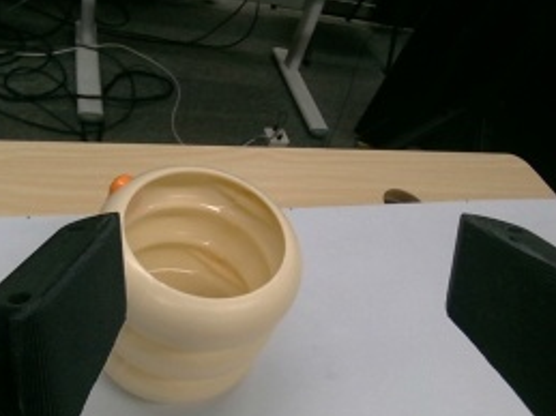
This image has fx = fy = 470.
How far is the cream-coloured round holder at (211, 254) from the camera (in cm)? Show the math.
Actual size ≈ 12.6 cm
Opposite edges: (200, 167), (204, 399)
Apparent size = √((204 − 200)² + (399 − 167)²) = 232 px
Depth = focal length × actual size / apparent size = 470 × 12.6 / 232 = 25.5 cm
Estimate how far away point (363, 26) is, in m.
2.269
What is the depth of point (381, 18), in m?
2.248
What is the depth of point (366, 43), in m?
2.144
